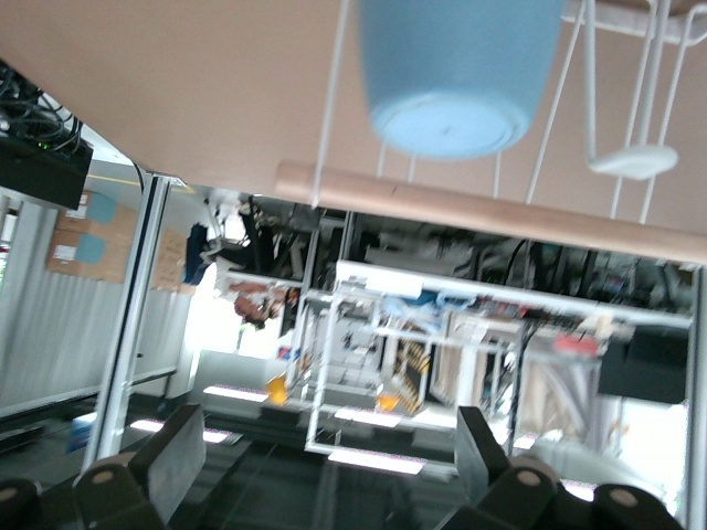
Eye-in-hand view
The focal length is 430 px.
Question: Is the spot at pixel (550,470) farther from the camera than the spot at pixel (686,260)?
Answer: nope

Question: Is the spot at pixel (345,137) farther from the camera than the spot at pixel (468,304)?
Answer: nope

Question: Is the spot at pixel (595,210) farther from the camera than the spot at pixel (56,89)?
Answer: yep

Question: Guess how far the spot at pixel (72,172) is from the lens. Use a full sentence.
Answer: The range from the camera to the spot at pixel (72,172) is 73.7 cm.

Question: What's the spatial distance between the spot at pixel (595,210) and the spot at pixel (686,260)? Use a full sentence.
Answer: The distance from the spot at pixel (595,210) to the spot at pixel (686,260) is 51.6 cm.

